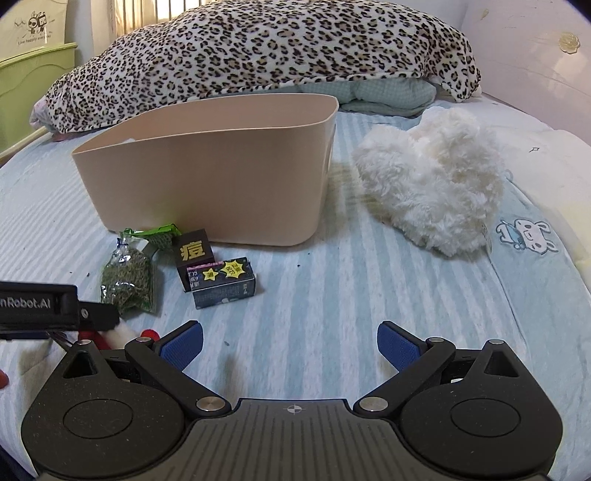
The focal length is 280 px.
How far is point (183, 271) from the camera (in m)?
0.208
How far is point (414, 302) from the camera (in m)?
0.211
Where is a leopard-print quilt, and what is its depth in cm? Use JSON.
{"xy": [258, 51], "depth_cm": 54.2}
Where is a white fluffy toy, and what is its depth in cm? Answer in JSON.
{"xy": [432, 181], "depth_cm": 22.5}
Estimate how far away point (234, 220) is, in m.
0.238
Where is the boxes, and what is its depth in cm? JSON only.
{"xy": [221, 283], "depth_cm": 20.3}
